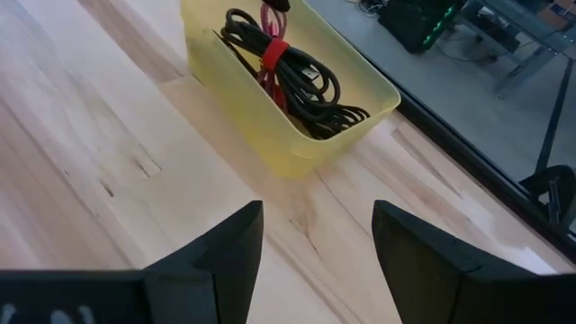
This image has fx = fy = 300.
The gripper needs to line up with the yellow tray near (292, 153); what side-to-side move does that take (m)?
Left by 0.011 m.
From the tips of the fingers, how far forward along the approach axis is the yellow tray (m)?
0.108 m.
